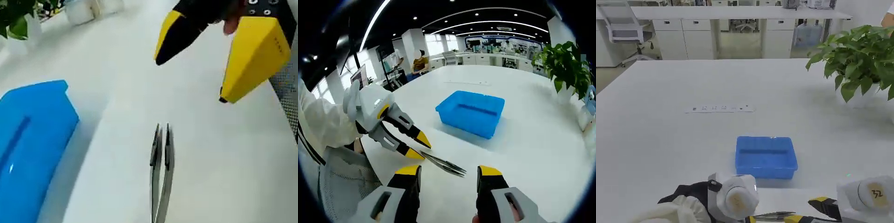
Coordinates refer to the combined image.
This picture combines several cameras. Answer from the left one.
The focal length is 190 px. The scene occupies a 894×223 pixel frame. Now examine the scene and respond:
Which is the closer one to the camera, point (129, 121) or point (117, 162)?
point (117, 162)

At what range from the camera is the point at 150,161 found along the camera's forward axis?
0.150m

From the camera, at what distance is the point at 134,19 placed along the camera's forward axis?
445 mm

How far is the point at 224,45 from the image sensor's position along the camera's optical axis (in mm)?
285

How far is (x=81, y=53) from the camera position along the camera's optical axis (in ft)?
1.144

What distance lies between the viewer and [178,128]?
17.6 cm

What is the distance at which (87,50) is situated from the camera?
0.352 meters

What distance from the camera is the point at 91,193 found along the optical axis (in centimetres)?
14.1

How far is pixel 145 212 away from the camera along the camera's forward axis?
0.125 m

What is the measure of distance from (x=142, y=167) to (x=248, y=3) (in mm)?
145

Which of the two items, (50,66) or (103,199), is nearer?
(103,199)

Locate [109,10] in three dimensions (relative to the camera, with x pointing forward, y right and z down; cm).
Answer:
(51.9, -12.1, -33.0)

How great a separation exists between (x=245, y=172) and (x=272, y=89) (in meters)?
0.129

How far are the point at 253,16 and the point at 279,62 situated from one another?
2.6cm

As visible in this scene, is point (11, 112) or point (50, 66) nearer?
point (11, 112)

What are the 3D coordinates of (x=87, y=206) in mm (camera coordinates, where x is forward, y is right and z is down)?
(133, -52, 78)

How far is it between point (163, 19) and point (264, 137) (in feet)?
1.200
